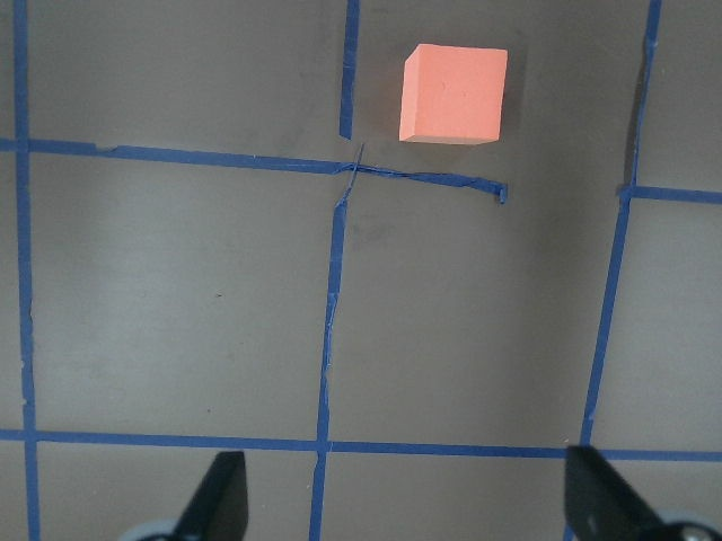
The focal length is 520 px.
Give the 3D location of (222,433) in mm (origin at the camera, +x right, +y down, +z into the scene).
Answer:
(-121, 140, 454)

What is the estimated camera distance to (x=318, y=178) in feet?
1.373

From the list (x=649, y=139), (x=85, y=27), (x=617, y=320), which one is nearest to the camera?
(x=85, y=27)

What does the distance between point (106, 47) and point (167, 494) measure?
0.371 meters

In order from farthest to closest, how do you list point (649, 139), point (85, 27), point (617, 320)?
point (617, 320) > point (649, 139) > point (85, 27)

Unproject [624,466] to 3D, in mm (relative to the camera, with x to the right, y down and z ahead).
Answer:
(245, 181, 488)

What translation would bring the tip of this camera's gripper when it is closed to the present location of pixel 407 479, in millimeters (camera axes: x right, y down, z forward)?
(29, 130, 314)

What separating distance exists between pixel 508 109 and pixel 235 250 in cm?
24.7

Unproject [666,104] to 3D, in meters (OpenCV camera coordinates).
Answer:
(0.248, -0.138, 0.426)

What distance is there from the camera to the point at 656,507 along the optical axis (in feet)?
1.636

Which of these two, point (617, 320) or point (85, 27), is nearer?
point (85, 27)

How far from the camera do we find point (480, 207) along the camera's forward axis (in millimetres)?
432

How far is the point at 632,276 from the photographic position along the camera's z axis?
1.486ft

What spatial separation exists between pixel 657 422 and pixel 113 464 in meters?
0.489

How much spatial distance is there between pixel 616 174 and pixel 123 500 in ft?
1.668

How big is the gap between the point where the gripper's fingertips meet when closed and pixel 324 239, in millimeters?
284

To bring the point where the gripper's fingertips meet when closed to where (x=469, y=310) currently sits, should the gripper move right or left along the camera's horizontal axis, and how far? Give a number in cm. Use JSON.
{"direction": "right", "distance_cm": 8.0}

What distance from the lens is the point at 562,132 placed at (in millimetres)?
425

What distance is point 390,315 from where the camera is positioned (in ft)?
1.457

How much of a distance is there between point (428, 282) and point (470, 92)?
15.7cm

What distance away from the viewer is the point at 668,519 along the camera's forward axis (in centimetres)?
50.2

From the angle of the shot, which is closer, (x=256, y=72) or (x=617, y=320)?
(x=256, y=72)

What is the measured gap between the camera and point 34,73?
38.9cm

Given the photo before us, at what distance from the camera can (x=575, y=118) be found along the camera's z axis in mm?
424

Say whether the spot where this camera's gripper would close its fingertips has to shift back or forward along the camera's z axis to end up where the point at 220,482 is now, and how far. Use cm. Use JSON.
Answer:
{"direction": "back", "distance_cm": 3.4}

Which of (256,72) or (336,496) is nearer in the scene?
(256,72)

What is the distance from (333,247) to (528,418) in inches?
9.25
